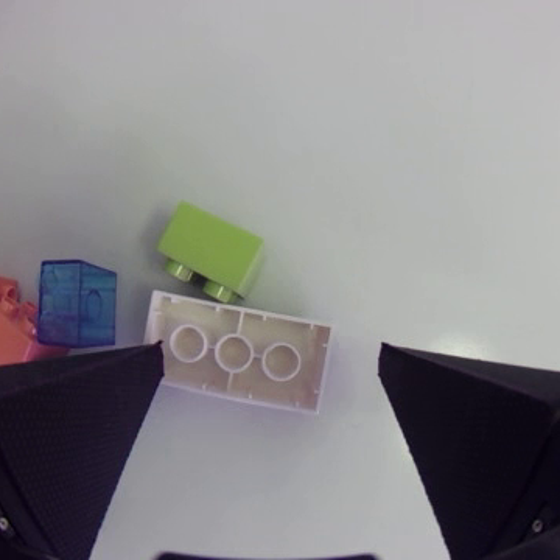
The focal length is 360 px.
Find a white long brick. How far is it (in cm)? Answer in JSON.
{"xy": [243, 350], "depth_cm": 11.7}
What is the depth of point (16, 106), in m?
0.157
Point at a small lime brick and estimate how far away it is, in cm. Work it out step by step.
Position in the image: (212, 251)
Opposite edges: (163, 230), (253, 276)
Span in the image = √((253 − 163)² + (276 − 230)²) = 101 px
Physical span ≈ 3.3 cm
Distance from the camera = focal length × physical span ÷ span in the image = 360 × 3.3 ÷ 101 = 11.8 cm
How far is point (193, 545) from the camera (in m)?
0.120
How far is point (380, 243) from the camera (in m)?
0.143
